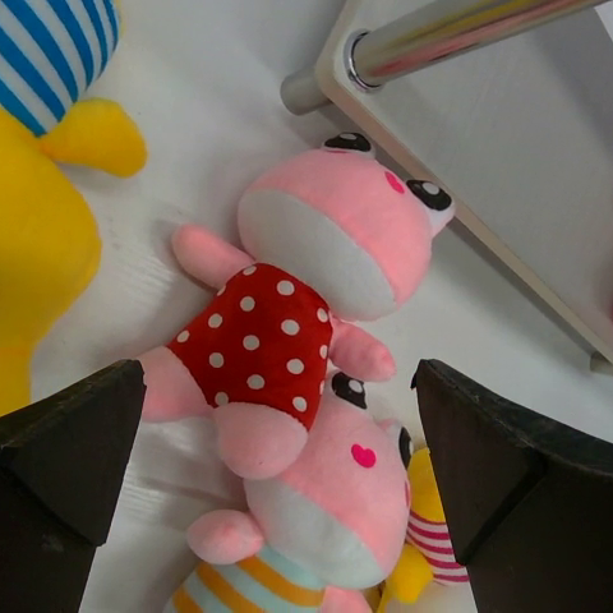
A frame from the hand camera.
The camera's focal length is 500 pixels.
[request] Which way does the blue-striped shirt near <30, 56> have to go in the picture to reach the red dotted shirt near <257, 348>? Up or down?
[reply] Down
[request] Which sideways direction should the gripper take to line up with the pink-striped shirt near <429, 537>?
[reply] Right
[request] For the pink-striped shirt near <429, 537>, the stationary target, which direction must the blue-striped shirt near <30, 56> be moved horizontally in the image?
[reply] Right
[request] The pink-striped shirt near <429, 537> is fixed in place. Closer to the camera or farther from it: which way does the blue-striped shirt near <30, 56> have to go to reach it?
[reply] Farther
[request] Direction in the image for moving the red dotted shirt near <257, 348> to the pink-striped shirt near <429, 537>? Answer up or down.
[reply] Down
